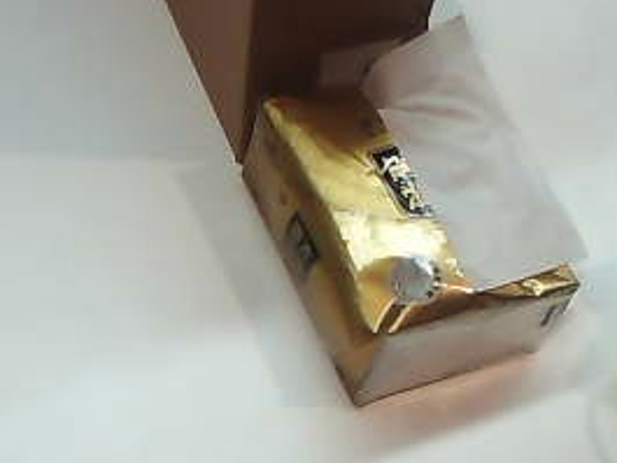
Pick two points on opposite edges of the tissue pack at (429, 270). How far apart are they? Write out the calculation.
Physical span ≈ 14.0 cm
Endpoints: (341, 92), (478, 367)
Span in the image = √((478 − 341)² + (367 − 92)²) = 307 px
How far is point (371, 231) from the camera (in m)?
0.446
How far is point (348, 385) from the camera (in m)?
0.467
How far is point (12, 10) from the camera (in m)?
0.556
